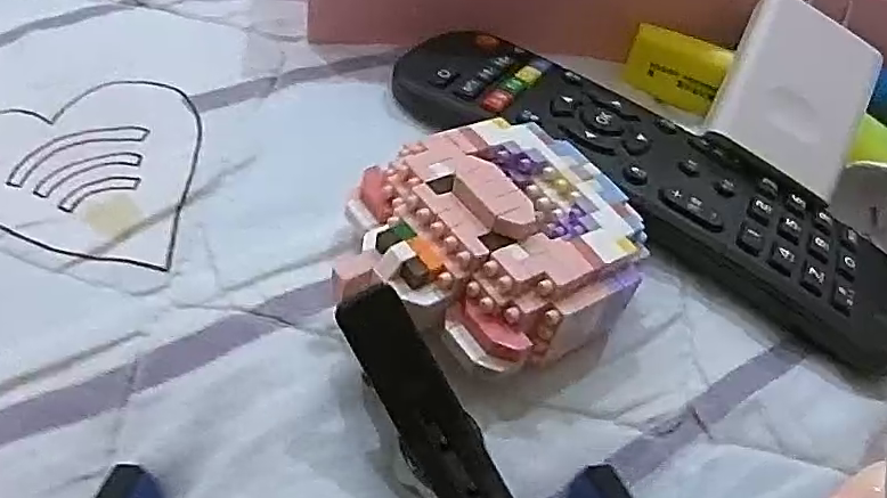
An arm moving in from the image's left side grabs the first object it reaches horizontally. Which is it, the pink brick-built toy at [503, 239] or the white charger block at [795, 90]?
The pink brick-built toy

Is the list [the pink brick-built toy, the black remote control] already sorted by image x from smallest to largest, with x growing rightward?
Yes

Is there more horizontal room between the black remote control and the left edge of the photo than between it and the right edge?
Yes

